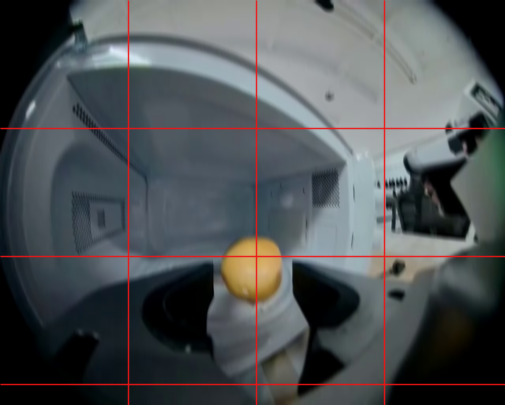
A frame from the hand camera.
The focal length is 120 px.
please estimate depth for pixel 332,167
Looks like 18.6 centimetres.
